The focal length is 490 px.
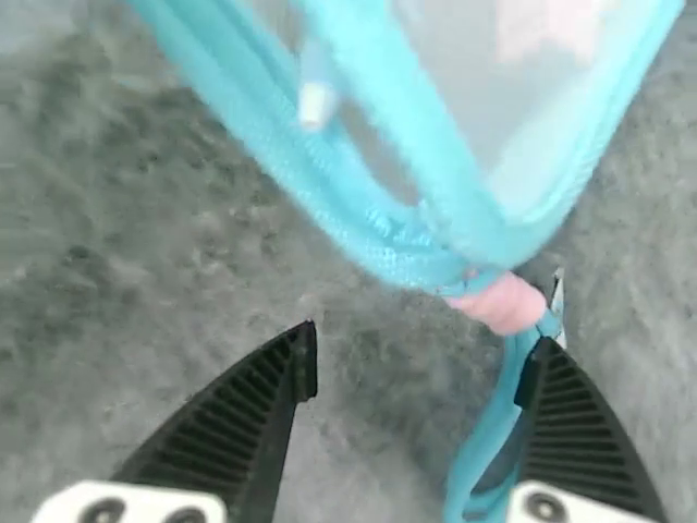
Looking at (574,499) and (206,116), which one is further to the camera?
(206,116)

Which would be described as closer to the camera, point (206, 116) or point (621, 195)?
point (206, 116)

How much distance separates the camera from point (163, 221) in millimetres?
144

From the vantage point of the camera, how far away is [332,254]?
15.2cm

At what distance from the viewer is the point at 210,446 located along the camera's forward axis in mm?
88

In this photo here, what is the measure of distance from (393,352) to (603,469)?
7.9cm

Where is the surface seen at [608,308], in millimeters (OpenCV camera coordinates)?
(85, 16, 169)

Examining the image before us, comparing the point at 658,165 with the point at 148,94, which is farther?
the point at 658,165

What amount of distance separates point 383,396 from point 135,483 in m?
0.091

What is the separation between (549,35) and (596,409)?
11.9cm

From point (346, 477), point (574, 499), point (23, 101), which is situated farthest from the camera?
point (346, 477)

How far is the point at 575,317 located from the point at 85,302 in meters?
0.154

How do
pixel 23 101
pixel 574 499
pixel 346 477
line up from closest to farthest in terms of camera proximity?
pixel 574 499
pixel 23 101
pixel 346 477

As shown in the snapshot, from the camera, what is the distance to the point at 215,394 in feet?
0.326

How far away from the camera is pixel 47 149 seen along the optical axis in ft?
0.453

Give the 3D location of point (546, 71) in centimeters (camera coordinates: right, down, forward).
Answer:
(6.0, -6.1, 15.8)

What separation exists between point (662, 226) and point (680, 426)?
7.2cm

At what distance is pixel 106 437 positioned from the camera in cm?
14.5

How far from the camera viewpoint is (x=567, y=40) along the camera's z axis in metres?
0.158

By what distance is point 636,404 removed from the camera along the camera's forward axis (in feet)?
0.567

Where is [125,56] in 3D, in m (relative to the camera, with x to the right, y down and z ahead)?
(-0.066, -0.058, 0.140)

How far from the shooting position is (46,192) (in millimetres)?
139
